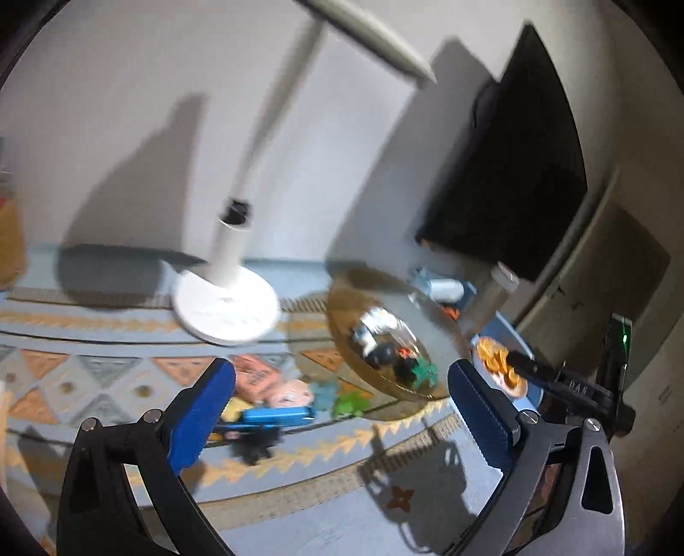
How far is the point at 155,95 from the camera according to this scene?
8.03 inches

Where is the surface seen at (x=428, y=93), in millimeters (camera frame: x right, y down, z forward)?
(158, -338, 354)

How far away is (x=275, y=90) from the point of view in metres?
0.223

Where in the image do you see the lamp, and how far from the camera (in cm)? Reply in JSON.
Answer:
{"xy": [227, 309], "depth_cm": 33.2}

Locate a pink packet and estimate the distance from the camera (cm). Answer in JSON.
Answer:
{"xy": [257, 376], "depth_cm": 25.7}

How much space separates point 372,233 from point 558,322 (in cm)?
208.0

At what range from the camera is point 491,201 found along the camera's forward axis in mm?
454

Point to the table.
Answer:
(426, 512)

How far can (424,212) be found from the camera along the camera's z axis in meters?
0.548

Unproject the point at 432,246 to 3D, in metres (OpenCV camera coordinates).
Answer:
(0.174, -0.072, 0.465)

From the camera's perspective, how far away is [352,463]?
0.247 metres

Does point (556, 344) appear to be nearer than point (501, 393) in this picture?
No

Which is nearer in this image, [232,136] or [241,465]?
[241,465]

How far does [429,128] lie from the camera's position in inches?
15.98

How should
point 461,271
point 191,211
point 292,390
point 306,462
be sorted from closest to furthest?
1. point 306,462
2. point 292,390
3. point 191,211
4. point 461,271

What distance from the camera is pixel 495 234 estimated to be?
1.772ft

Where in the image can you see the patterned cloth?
[107,376]

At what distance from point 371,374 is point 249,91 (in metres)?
0.391

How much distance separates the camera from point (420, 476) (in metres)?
0.257

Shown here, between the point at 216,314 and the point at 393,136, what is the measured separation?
398 millimetres

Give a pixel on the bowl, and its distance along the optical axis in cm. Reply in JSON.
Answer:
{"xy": [449, 338], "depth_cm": 45.4}

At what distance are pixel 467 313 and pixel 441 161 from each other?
336 mm
